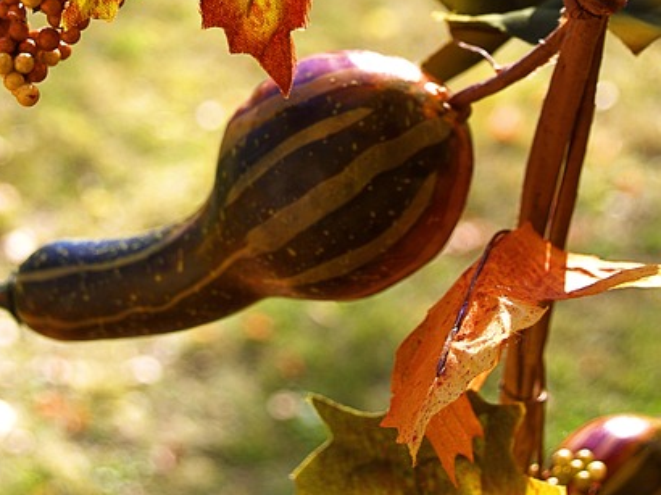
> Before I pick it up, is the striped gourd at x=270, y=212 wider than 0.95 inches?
yes
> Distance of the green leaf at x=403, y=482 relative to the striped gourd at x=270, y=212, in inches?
2.5 inches
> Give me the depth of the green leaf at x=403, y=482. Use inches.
17.2 inches
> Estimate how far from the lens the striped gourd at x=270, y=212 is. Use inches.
17.4 inches
